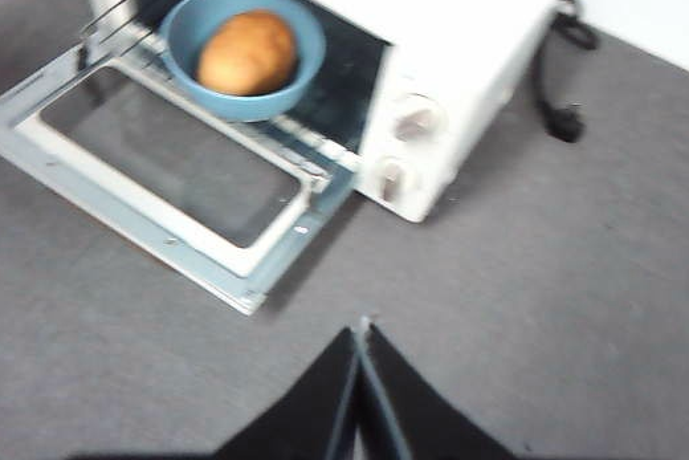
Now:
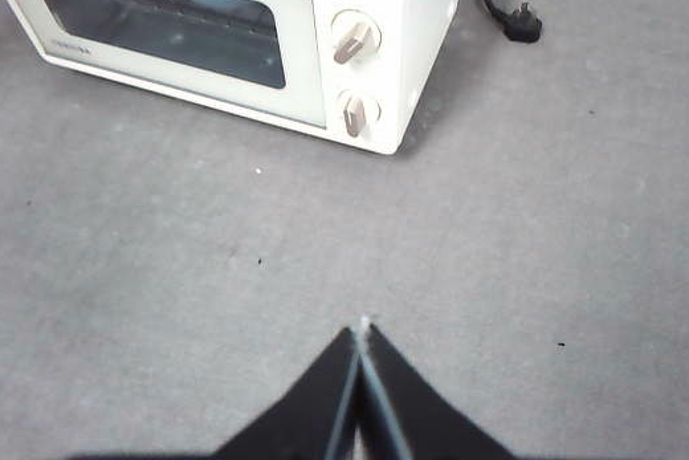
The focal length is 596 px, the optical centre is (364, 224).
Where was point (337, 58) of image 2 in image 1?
[393, 130]
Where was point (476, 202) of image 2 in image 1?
[482, 288]
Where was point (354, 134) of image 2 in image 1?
[386, 198]
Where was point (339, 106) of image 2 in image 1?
[380, 171]
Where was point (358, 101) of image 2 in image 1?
[400, 170]
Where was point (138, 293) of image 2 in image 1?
[137, 296]
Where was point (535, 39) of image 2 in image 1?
[574, 140]
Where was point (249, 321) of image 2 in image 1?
[239, 352]
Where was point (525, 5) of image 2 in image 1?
[573, 108]
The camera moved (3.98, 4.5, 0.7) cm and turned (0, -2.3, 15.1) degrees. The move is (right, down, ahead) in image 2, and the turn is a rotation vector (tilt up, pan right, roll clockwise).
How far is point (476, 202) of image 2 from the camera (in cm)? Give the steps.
Match in image 1: (482, 288)
Lens distortion: small
With the camera's turn undone = (482, 288) rotated by (0, 2.3, -15.1) degrees = (520, 252)
Disparity in y = 252 − 202 = 50 px
Pixels from centre = 252 − 224 = 28 px
Depth = (focal length × move down − pixels from centre × move ahead) / disparity = (596 × 4.5 − 28 × 0.7) / 50 = (2682 − 19.6) / 50 = 2662.4 / 50 = 53.2 cm
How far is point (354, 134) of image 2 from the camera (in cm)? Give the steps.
Match in image 1: (386, 198)
Lens distortion: small
With the camera's turn undone = (386, 198) rotated by (0, 2.3, -15.1) degrees = (402, 190)
Disparity in y = 190 − 134 = 56 px
Pixels from centre = 190 − 224 = -34 px
Depth = (focal length × move down − pixels from centre × move ahead) / disparity = (596 × 4.5 − (-34) × 0.7) / 56 = (2682 − (-23.8)) / 56 = 2705.8 / 56 = 48.3 cm
